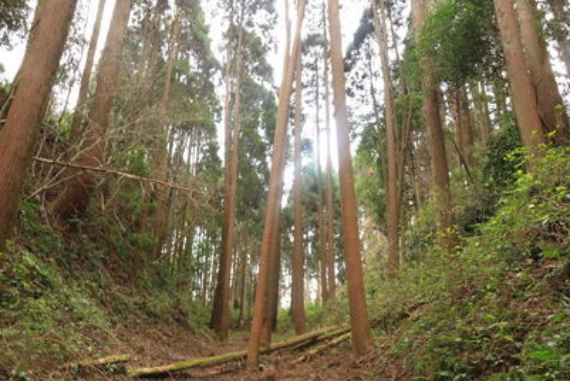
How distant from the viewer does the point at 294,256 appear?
1419cm

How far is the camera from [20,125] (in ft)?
17.3

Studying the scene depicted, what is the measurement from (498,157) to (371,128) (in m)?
9.58

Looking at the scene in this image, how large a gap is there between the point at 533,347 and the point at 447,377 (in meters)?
0.93

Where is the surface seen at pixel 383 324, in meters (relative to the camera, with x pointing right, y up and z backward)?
(1.73, -2.38, -7.17)

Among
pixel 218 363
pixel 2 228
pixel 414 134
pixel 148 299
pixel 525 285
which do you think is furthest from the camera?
pixel 414 134

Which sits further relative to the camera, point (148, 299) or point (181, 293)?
point (181, 293)

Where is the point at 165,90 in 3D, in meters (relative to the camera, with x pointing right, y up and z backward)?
(-4.28, 3.54, -15.23)

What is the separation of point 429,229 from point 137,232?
8901 millimetres

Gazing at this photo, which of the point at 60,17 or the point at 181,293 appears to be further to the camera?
the point at 181,293

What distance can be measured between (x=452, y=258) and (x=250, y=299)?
29.6 meters

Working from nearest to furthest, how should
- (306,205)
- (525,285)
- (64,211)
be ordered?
(525,285)
(64,211)
(306,205)

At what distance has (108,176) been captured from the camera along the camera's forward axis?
33.3ft

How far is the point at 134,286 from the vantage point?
37.7 feet

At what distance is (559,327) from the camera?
9.25 feet

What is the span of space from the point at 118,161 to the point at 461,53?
8567 mm

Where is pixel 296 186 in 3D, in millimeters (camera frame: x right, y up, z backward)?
(374, 78, -13598)

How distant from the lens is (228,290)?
47.5ft

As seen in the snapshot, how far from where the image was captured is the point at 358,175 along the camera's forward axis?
27290 millimetres

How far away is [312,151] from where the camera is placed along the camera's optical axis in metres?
20.9

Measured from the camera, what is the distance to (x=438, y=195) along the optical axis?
1032 centimetres

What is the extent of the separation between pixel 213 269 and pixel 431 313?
80.7 feet

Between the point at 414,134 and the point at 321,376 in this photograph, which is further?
the point at 414,134
